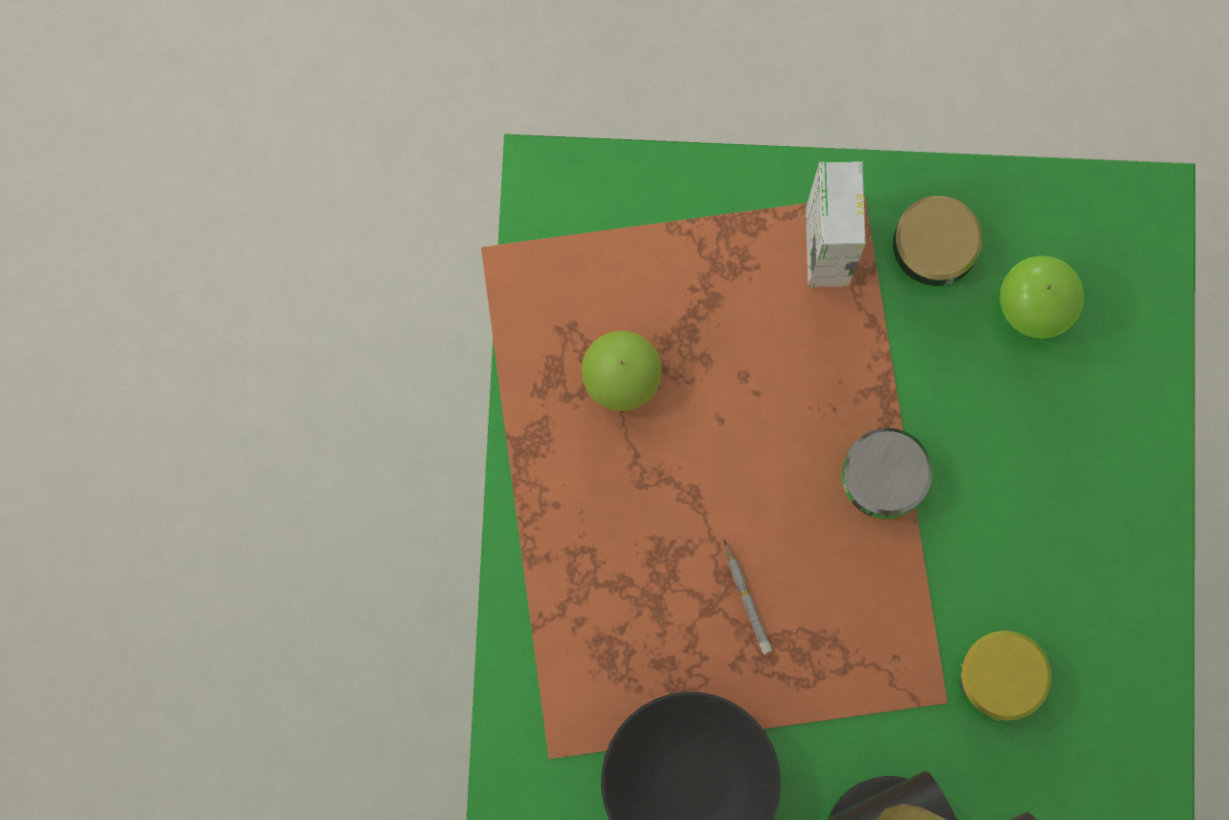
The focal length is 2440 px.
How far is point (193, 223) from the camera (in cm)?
323.9
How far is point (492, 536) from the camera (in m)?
2.365
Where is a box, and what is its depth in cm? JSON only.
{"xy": [834, 224], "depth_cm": 224.2}
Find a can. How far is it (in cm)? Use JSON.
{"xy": [937, 240], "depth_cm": 238.2}
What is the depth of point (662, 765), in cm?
231.9
